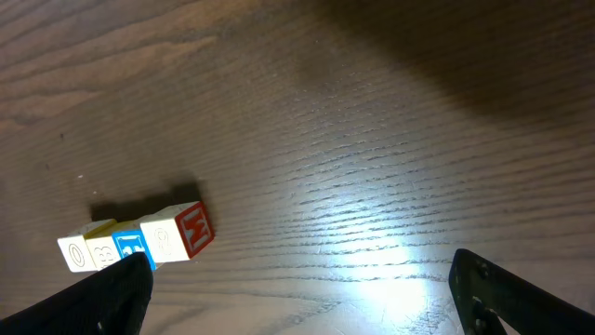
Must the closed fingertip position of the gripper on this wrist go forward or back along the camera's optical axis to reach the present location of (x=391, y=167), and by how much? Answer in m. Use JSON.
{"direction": "forward", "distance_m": 0.070}

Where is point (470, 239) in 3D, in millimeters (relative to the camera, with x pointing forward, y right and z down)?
(162, 95, 40)

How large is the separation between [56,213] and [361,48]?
293 millimetres

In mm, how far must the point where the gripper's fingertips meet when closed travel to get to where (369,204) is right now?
92

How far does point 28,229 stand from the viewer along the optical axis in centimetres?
29.0

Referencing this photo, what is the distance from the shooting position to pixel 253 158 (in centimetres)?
19.1

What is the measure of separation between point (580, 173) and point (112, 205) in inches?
11.86

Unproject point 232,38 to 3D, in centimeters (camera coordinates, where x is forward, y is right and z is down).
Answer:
(17.5, -3.6, -7.4)

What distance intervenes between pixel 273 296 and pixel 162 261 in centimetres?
8.0

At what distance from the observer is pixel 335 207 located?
0.182 metres

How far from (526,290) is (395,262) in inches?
4.58

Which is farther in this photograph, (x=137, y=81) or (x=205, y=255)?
(x=205, y=255)

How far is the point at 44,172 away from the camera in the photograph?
260 millimetres

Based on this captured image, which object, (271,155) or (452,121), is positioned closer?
(452,121)

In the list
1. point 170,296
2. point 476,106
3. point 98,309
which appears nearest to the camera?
point 98,309

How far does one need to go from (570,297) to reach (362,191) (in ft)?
0.384

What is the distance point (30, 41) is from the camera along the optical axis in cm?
22.6

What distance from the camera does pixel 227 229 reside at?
212mm

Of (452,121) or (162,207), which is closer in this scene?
(452,121)

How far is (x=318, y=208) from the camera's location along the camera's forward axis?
0.186m

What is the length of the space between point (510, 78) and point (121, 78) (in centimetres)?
23.2

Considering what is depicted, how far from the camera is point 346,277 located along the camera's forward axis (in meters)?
0.192

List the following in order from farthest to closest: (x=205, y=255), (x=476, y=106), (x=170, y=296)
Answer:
(x=170, y=296), (x=205, y=255), (x=476, y=106)

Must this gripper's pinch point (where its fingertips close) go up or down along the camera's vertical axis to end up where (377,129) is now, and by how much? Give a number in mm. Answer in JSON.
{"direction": "up", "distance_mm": 54}

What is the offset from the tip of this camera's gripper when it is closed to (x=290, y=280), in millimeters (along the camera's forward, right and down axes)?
(111, -3, 43)

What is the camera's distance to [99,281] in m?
0.073

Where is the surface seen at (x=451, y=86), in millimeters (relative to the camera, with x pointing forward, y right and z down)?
(146, 76, -39)
